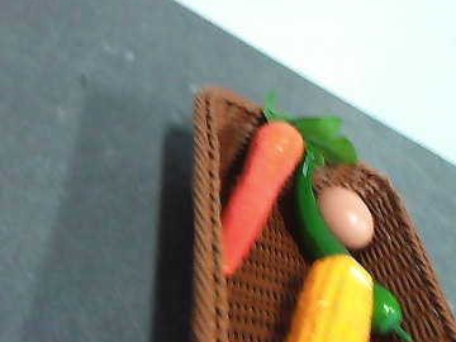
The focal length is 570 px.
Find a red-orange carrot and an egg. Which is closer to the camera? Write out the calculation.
Red-orange carrot: pixel (260, 193), depth ~ 38.4 cm
Egg: pixel (346, 217), depth ~ 45.9 cm
Compare the depths: 38.4 < 45.9
Closer to the camera: red-orange carrot
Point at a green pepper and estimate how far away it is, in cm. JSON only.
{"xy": [386, 312], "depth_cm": 39.2}
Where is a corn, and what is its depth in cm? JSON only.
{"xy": [329, 312], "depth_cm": 32.9}
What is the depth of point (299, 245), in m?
0.442
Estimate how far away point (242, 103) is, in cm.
44.7
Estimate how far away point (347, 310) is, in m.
0.335
